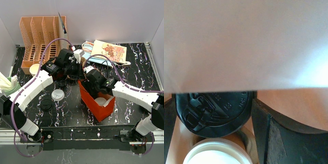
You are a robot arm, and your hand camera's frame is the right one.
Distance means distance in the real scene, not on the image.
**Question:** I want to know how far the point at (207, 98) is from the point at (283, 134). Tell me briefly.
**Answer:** Looks like 8.7 cm.

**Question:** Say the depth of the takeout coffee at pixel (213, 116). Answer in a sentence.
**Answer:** That's 14.8 cm.

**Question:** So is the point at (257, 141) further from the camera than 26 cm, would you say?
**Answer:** No.

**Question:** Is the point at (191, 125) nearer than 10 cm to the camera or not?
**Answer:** No.

